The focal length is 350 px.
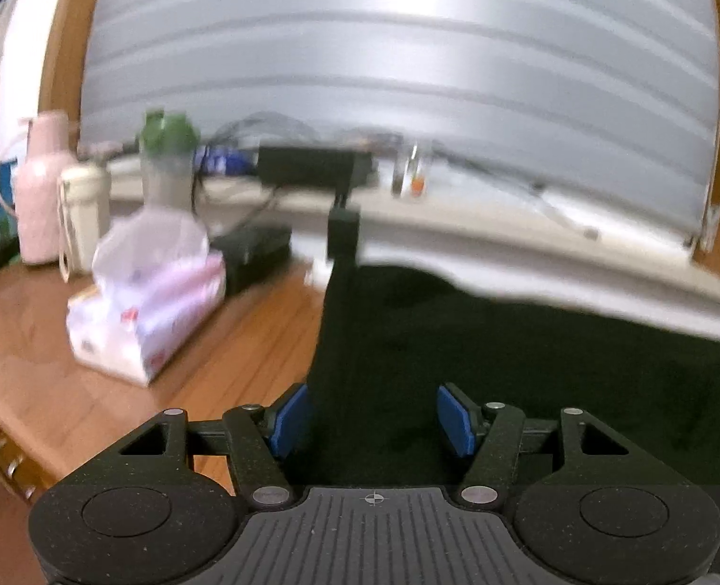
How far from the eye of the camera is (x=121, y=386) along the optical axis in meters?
0.23

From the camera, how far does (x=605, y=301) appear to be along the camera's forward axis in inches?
18.28

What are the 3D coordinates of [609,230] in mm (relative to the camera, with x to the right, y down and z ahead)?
(428, -111, 500)

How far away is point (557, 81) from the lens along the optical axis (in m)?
0.41

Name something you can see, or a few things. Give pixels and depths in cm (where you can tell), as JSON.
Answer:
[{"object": "pink bottle", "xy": [37, 189]}, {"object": "black garment", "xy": [532, 374]}, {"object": "cream bottle", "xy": [83, 213], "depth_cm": 36.6}, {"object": "wooden table", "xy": [44, 359]}, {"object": "green-capped bottle", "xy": [168, 160], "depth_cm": 39.0}]

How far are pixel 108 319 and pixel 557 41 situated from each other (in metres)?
0.66

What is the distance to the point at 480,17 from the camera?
1.305 feet

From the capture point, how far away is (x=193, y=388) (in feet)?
0.81

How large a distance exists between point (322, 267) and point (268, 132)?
10.35 inches

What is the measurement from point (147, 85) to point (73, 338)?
0.56 metres

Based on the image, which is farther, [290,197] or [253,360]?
[290,197]

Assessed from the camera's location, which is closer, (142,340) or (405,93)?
(142,340)

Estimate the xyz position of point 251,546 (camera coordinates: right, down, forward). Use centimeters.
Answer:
(-1.8, 4.0, 4.4)

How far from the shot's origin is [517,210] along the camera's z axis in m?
0.47

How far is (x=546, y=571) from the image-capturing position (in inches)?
1.39

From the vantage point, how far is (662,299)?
1.441 feet

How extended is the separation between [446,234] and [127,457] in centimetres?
46.7

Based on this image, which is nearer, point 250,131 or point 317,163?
point 317,163
